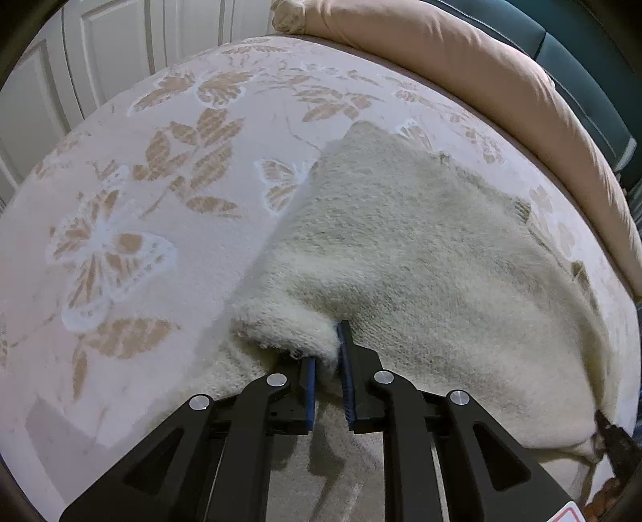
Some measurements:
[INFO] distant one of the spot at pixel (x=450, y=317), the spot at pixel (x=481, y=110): The spot at pixel (x=481, y=110).
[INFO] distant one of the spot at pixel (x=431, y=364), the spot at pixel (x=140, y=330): The spot at pixel (x=431, y=364).
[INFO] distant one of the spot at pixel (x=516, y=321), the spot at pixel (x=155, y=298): The spot at pixel (x=516, y=321).
